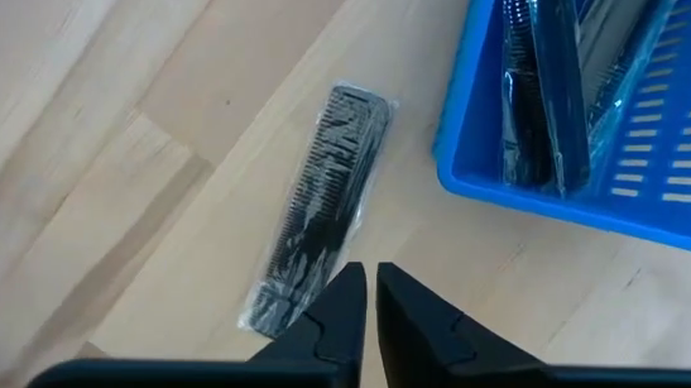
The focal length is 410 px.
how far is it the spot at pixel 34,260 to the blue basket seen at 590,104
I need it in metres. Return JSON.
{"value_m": 0.272}
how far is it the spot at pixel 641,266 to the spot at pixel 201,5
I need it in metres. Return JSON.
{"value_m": 0.254}
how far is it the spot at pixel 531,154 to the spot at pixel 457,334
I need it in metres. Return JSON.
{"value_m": 0.132}
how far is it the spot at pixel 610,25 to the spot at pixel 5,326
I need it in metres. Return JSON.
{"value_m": 0.316}
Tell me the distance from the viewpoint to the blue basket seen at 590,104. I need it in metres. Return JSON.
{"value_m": 0.197}
